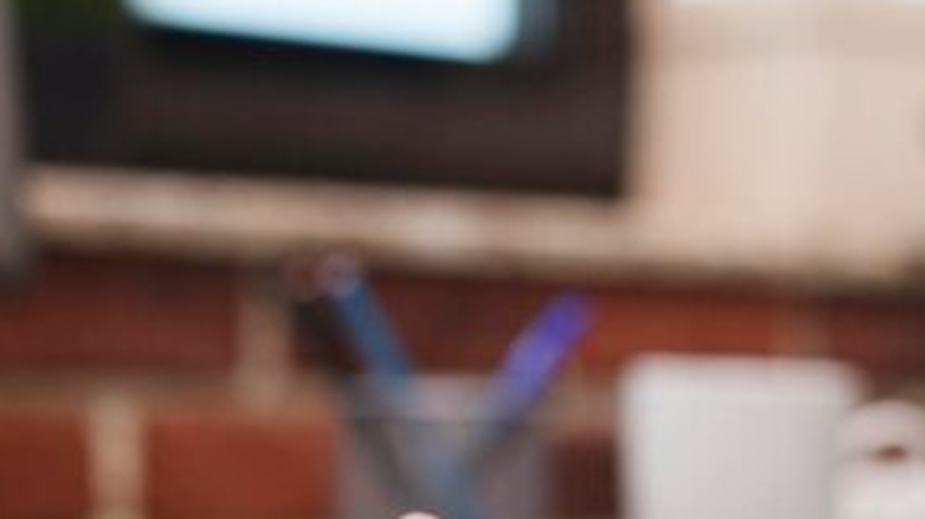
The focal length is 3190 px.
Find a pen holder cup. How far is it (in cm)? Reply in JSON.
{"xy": [443, 465], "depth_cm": 128.7}
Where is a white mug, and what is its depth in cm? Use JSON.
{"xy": [733, 449], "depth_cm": 129.4}
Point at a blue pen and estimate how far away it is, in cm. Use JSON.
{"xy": [401, 398], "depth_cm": 130.8}
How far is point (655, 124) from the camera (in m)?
1.695
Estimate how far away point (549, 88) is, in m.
1.652
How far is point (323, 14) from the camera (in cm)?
158.3
